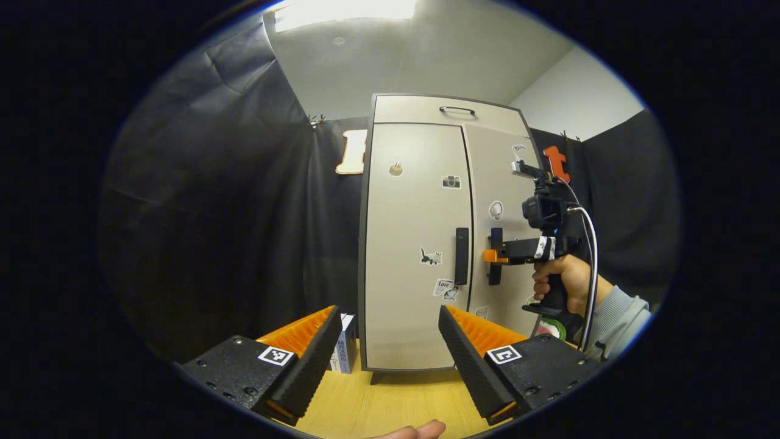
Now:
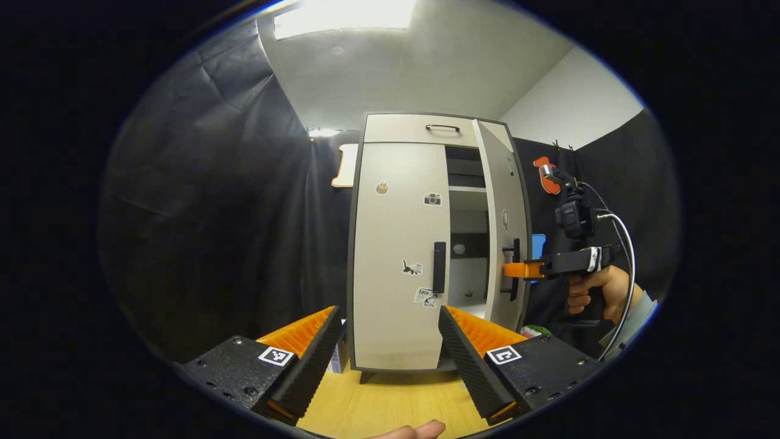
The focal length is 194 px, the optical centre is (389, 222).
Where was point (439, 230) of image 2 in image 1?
[460, 215]
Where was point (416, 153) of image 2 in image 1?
[431, 134]
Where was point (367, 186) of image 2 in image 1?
[379, 168]
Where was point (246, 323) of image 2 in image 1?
[247, 322]
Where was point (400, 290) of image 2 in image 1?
[417, 282]
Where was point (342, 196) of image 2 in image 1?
[348, 183]
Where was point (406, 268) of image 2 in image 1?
[424, 258]
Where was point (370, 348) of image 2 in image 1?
[383, 346]
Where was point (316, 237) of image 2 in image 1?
[320, 227]
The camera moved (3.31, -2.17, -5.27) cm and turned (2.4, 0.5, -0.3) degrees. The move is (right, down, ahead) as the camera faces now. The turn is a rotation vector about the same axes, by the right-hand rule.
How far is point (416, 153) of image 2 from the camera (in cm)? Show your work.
Same point in image 1: (431, 134)
Lens distortion: too large to triangulate
Depth: about 55.0 cm
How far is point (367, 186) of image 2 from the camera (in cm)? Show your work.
Same point in image 1: (379, 168)
Lens distortion: too large to triangulate
Depth: about 53.0 cm
